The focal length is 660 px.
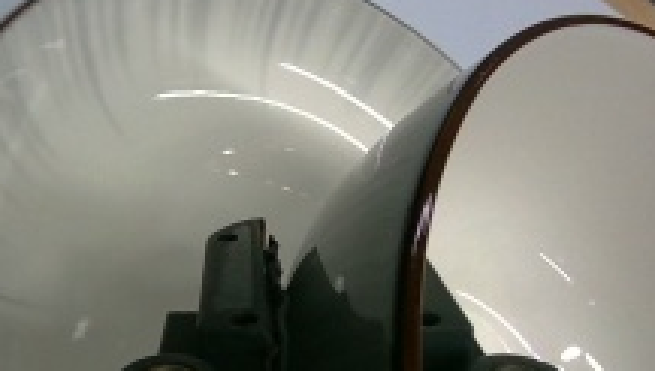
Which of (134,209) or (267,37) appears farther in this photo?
(267,37)

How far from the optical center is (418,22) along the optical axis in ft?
0.854

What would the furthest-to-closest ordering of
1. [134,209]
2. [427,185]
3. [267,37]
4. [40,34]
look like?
[267,37]
[134,209]
[40,34]
[427,185]

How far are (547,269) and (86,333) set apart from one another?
127mm

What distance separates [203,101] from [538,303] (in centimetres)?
10.9

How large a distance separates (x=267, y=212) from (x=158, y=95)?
39 mm

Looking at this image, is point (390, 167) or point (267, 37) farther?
point (267, 37)

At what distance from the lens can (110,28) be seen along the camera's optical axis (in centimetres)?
13.9

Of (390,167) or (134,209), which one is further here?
(134,209)

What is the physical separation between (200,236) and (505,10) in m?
0.213

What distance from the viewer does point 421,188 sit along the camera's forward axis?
0.285 ft

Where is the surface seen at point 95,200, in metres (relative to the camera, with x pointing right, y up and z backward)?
(-0.050, -0.003, -0.136)

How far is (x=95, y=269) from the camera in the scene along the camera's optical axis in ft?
0.430

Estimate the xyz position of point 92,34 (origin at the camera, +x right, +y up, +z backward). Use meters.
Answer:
(-0.049, 0.031, -0.134)

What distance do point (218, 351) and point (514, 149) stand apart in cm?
11.4

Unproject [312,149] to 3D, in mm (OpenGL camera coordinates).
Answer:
(-5, 9, -178)

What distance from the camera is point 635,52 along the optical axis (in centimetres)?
14.8

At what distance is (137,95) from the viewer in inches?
5.86

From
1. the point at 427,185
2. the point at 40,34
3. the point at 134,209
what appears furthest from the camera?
the point at 134,209

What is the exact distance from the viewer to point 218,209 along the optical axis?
0.515 ft

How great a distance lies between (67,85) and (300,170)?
0.065 metres

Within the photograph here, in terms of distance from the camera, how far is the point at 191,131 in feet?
0.518

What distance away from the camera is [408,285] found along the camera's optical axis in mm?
79
